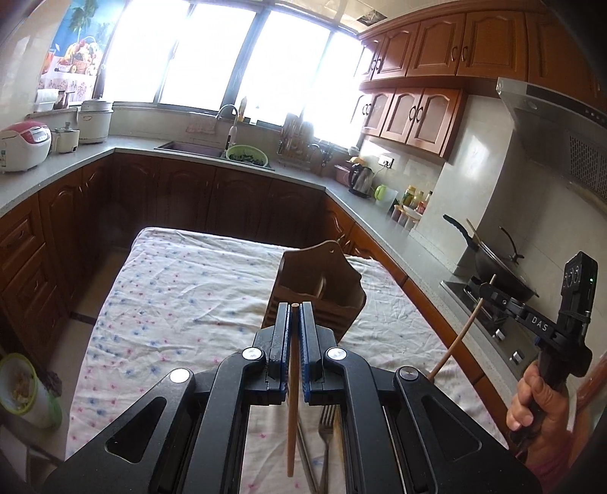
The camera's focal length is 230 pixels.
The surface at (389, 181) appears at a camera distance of 171 centimeters.
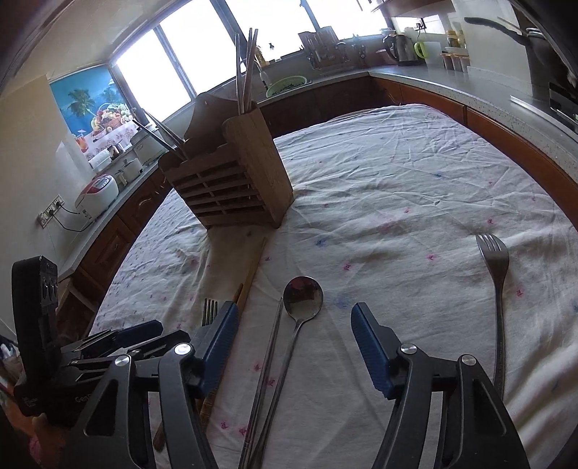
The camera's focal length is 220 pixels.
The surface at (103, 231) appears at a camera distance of 81 centimeters.
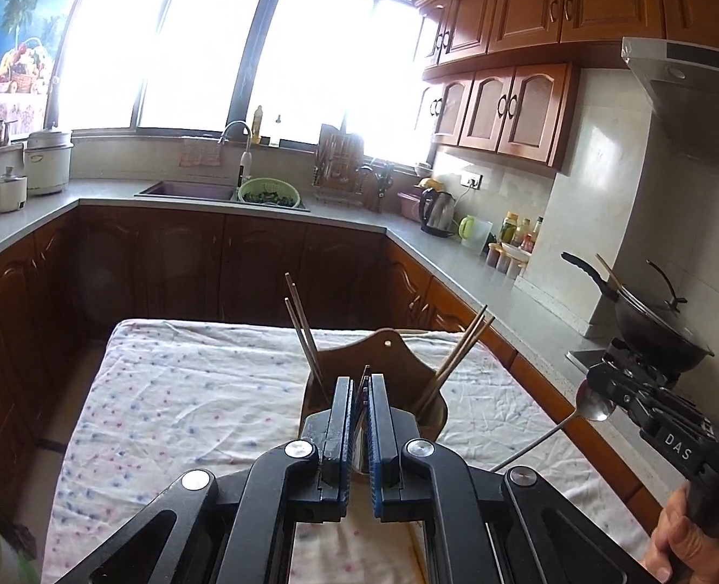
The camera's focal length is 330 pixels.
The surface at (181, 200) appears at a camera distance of 121 centimeters.
